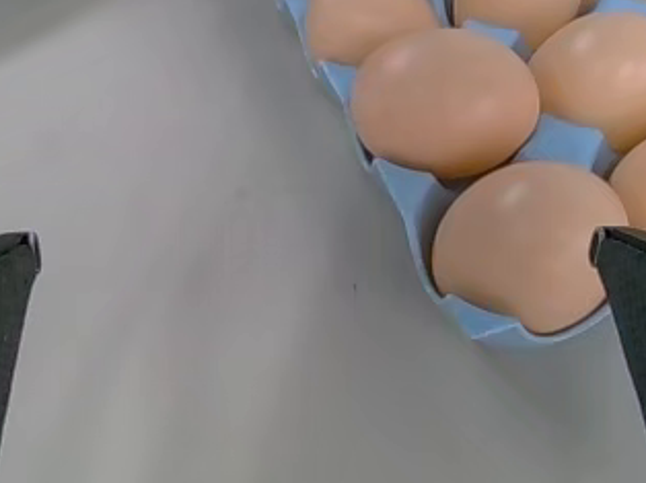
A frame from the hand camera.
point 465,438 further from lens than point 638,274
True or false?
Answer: True
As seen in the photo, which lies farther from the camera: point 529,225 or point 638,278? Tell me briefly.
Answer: Of point 529,225 and point 638,278, the one with the larger depth is point 529,225.
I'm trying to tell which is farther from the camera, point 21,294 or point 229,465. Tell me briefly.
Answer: For point 21,294 versus point 229,465, the deeper object is point 229,465.
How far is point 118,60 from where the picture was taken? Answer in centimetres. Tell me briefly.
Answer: The z-distance from the camera to point 118,60 is 31.0 cm.
